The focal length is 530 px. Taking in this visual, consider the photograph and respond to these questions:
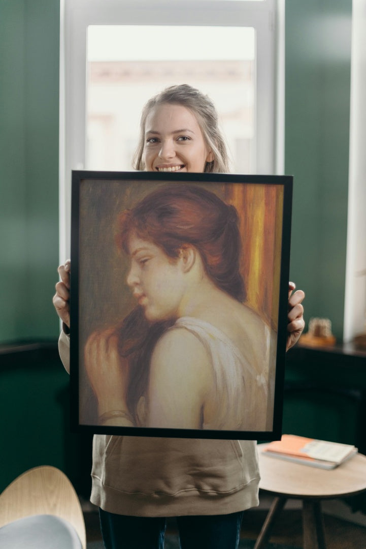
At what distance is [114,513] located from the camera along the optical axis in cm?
104

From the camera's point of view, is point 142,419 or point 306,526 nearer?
point 142,419

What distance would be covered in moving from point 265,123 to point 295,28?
45cm

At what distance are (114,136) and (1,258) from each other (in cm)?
81

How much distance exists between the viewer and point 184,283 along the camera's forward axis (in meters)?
0.94

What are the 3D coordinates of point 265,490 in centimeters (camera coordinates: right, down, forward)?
(25, 66, 162)

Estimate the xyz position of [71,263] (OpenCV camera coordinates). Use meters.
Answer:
(-0.20, -0.02, 0.93)

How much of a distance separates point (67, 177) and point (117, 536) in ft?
6.07

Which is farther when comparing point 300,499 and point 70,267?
point 300,499

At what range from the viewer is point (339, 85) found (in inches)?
97.3

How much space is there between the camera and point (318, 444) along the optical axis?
77.0 inches

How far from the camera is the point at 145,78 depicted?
8.39 ft

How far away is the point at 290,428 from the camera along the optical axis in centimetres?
254

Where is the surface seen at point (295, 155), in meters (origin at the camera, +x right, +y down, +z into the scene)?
(0.54, -0.57, 2.53)

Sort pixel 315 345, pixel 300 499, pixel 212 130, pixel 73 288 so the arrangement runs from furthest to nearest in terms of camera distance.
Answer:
pixel 315 345 > pixel 300 499 > pixel 212 130 > pixel 73 288

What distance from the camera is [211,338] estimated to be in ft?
3.11

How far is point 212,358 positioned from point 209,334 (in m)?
0.04

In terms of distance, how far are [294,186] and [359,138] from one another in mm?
382

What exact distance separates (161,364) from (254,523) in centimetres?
186

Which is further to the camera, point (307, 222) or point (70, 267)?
point (307, 222)

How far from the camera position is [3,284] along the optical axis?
2422mm

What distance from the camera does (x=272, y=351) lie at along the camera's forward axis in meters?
0.94

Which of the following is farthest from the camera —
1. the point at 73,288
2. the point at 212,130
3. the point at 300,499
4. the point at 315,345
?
the point at 315,345
